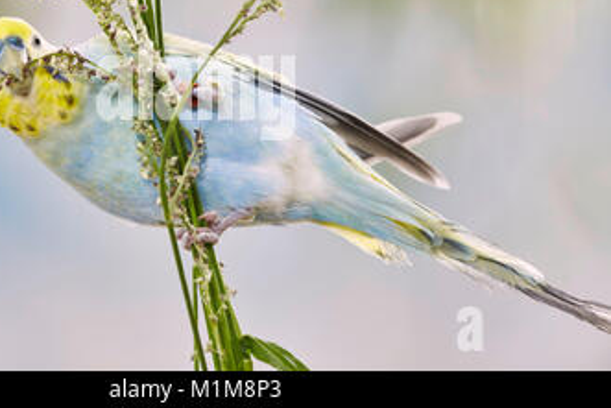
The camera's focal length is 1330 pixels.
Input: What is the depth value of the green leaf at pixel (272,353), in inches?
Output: I'd say 14.8in.
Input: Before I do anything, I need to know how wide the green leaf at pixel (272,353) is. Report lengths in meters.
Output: Close to 0.006m.
